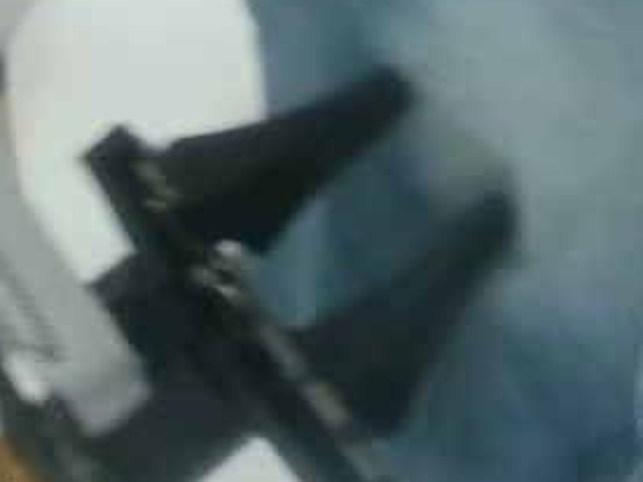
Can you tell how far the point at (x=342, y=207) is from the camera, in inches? 16.9
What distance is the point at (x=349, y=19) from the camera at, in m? 0.453
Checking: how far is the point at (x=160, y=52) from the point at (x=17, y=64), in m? 0.260
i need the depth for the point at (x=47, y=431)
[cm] 33.8
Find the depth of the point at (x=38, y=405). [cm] 33.6
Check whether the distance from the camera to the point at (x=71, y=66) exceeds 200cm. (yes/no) no
